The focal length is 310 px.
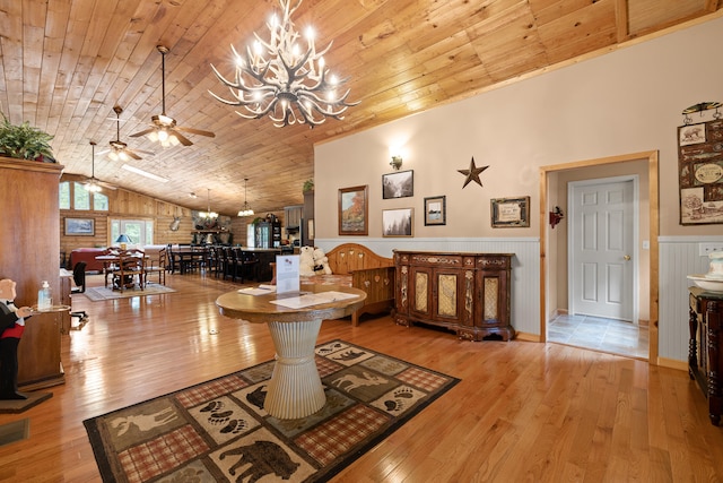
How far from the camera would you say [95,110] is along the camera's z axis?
18.5ft

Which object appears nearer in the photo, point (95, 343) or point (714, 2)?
point (714, 2)

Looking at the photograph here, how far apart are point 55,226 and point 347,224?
3.80 m

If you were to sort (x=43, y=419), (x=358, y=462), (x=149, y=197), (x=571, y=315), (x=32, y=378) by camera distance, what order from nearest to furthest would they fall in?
1. (x=358, y=462)
2. (x=43, y=419)
3. (x=32, y=378)
4. (x=571, y=315)
5. (x=149, y=197)

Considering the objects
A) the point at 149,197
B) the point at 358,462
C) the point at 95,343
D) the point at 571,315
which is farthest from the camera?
the point at 149,197

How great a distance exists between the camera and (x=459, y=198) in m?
4.25

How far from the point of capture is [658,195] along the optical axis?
9.64ft

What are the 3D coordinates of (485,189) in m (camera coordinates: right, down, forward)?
(1.58, -0.66, 4.01)

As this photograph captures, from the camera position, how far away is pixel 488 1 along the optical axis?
2.83 metres

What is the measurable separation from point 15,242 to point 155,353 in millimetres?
1508

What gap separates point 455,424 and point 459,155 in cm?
330

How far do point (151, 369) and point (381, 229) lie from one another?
3483mm

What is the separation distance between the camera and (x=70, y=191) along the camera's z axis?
39.0 feet

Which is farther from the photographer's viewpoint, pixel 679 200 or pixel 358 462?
pixel 679 200

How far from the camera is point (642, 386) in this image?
2518 millimetres

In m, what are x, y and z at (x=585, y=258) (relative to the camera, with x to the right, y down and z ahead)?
(3.40, 0.26, 4.76)

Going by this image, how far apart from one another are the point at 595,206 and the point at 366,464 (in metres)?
4.86

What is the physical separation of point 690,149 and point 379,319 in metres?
3.74

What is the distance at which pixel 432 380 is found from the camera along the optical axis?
2.59 m

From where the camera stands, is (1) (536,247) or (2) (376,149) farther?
(2) (376,149)

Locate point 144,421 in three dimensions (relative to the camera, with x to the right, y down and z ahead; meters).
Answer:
(-1.40, 1.16, 2.03)

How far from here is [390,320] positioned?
4465 millimetres

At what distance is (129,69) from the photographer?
423 cm
